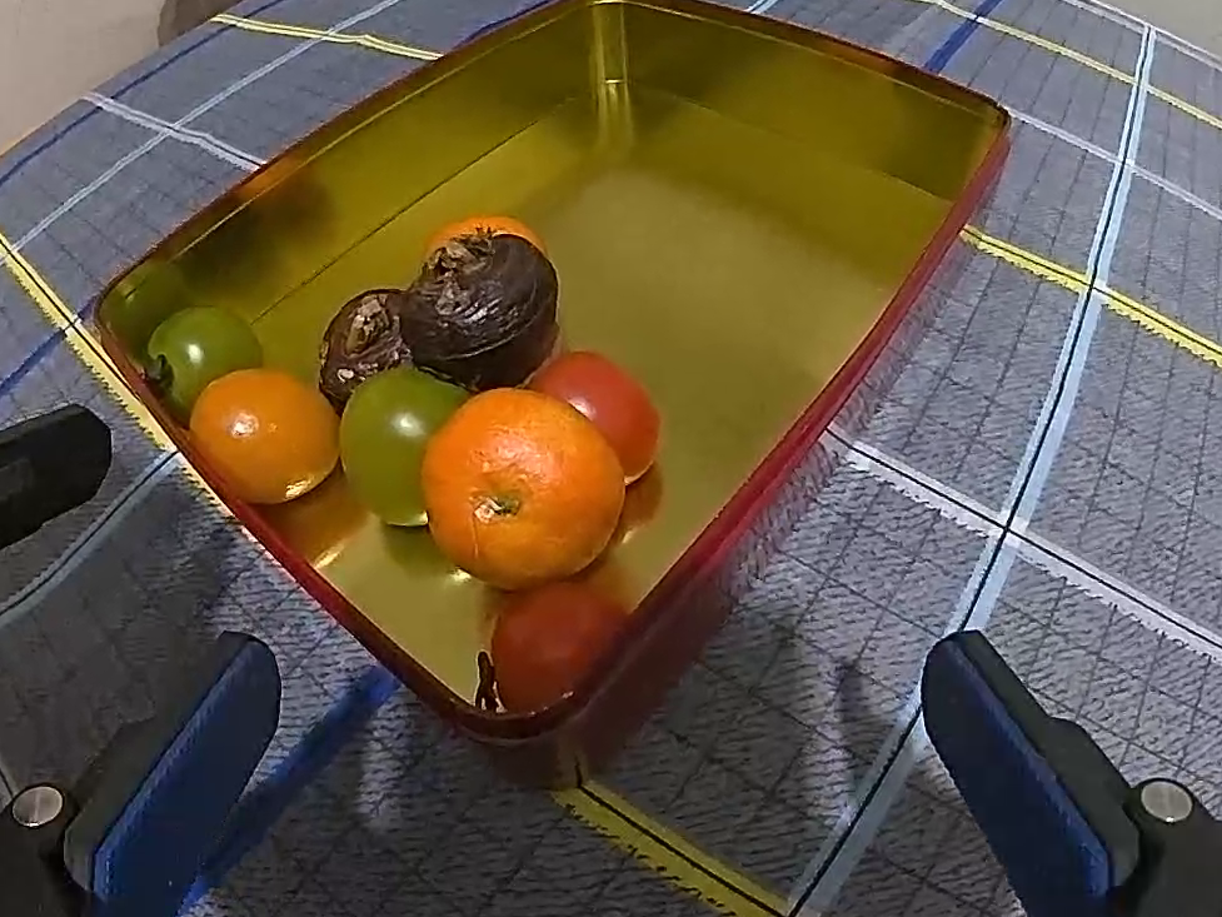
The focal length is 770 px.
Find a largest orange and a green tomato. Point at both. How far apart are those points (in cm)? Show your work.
Largest orange: at (525, 486), depth ≈ 14.1 cm
Green tomato: at (400, 442), depth ≈ 16.7 cm
Gap across the image ≈ 3.1 cm
Depth gap = 16.7 - 14.1 = 2.6 cm
Straight-line distance = √(gap across the image² + depth gap²) = √(3.1² + 2.6²) = 4.0 cm
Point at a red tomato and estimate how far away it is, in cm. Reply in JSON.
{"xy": [557, 642], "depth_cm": 13.9}
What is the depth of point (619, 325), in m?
0.225
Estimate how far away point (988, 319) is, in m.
0.218
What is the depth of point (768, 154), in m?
0.273
